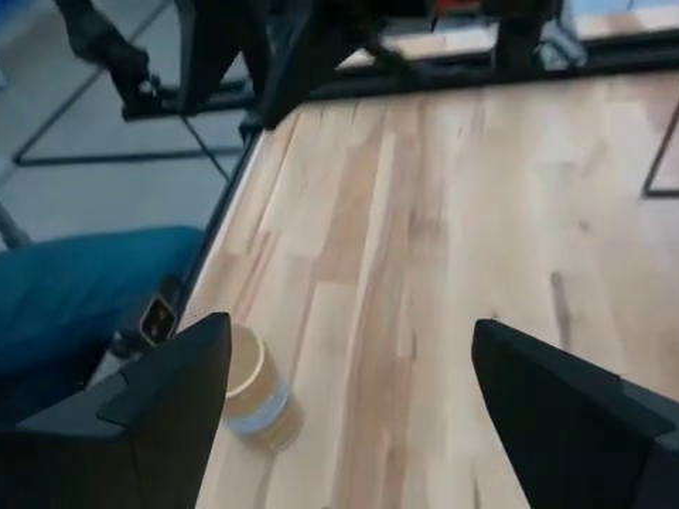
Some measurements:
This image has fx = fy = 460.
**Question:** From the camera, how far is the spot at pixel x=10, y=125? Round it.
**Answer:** 274 cm.

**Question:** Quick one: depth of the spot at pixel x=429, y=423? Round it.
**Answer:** Roughly 37 cm.

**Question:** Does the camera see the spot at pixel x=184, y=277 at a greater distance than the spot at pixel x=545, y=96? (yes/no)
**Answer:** no

